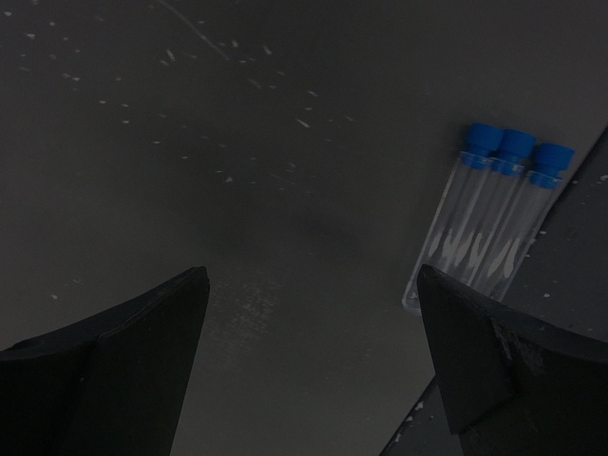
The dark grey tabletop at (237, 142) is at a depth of 16.4 centimetres.
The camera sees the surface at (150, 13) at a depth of 15.2 centimetres.
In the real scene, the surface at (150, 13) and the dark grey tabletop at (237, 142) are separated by 6.3 centimetres, point to point.
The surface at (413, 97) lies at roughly 15.5 centimetres from the camera.
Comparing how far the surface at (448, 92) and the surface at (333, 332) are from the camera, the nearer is the surface at (448, 92).
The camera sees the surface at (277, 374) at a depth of 19.3 centimetres.
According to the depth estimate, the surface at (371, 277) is 17.6 centimetres from the camera.
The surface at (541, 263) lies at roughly 16.9 centimetres from the camera.
